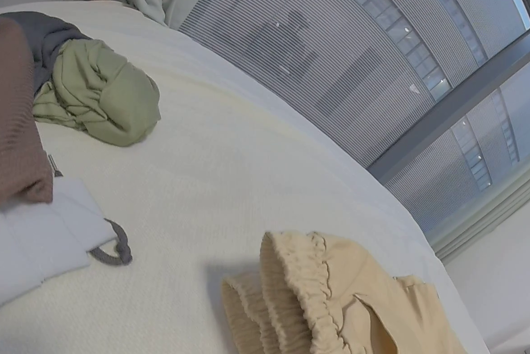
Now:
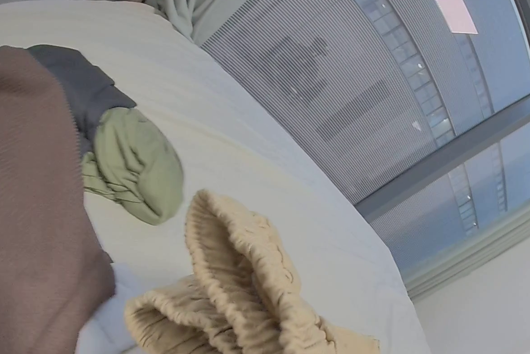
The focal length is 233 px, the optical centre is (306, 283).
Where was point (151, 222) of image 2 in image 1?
[119, 142]
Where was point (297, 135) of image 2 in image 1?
[291, 109]
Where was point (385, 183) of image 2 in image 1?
[390, 147]
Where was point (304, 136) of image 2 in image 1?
[298, 109]
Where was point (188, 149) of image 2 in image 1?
[168, 95]
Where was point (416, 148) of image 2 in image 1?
[416, 104]
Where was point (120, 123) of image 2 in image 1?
[81, 48]
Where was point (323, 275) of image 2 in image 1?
[345, 222]
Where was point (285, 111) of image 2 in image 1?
[274, 86]
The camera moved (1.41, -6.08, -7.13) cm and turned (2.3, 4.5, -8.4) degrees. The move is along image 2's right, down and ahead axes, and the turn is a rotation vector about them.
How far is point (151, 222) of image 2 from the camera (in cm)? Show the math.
Same point in image 1: (119, 142)
Lens distortion: too large to triangulate
Depth ≈ 19.3 cm
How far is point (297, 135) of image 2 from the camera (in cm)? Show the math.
Same point in image 1: (291, 109)
Lens distortion: too large to triangulate
Depth ≈ 111.3 cm
